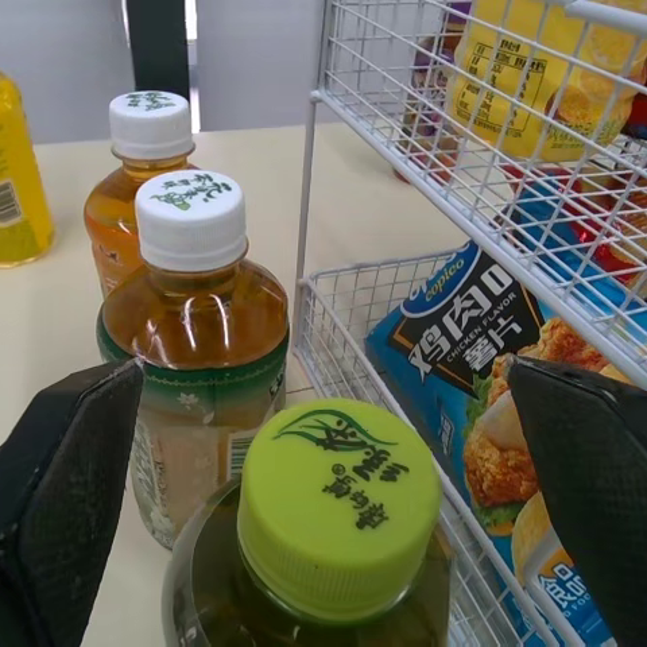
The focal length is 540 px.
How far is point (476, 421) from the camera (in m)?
0.209
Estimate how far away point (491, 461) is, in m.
0.201
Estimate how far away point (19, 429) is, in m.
0.070
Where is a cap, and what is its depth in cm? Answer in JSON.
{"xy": [341, 491], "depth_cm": 7.3}
